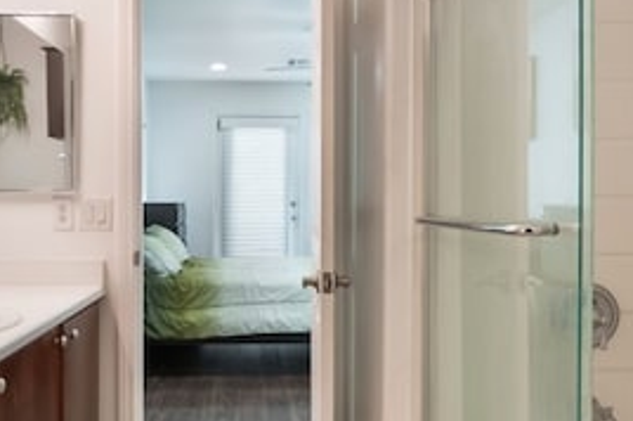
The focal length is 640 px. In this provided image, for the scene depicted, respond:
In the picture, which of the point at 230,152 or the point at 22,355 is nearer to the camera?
the point at 22,355

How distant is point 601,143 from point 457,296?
2.22 ft

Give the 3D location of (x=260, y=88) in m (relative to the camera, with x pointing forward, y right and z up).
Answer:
(6.87, -0.61, 1.29)

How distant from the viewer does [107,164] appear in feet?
7.73

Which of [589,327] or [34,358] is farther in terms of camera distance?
[34,358]

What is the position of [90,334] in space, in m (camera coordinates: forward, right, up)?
(2.23, -0.81, -0.44)

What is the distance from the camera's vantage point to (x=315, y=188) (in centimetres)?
185

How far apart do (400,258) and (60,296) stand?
1.16 metres

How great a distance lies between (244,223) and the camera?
684 cm

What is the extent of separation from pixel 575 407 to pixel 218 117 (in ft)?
20.1

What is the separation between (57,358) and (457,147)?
129 centimetres

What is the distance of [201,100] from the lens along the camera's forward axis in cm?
681

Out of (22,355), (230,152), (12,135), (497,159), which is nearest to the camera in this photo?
(497,159)

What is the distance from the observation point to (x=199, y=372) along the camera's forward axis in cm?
409

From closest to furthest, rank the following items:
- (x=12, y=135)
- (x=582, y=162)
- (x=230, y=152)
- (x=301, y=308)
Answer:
1. (x=582, y=162)
2. (x=12, y=135)
3. (x=301, y=308)
4. (x=230, y=152)

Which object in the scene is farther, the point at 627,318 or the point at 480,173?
the point at 627,318

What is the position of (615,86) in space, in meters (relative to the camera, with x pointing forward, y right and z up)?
(1.86, 0.83, 0.34)

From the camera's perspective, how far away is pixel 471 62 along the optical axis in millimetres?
1473

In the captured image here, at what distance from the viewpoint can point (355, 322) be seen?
2265 millimetres

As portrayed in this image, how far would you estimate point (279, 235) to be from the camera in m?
6.89

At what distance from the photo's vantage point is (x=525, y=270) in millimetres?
1204

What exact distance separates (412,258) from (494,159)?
48 cm

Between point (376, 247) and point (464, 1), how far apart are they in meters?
0.73
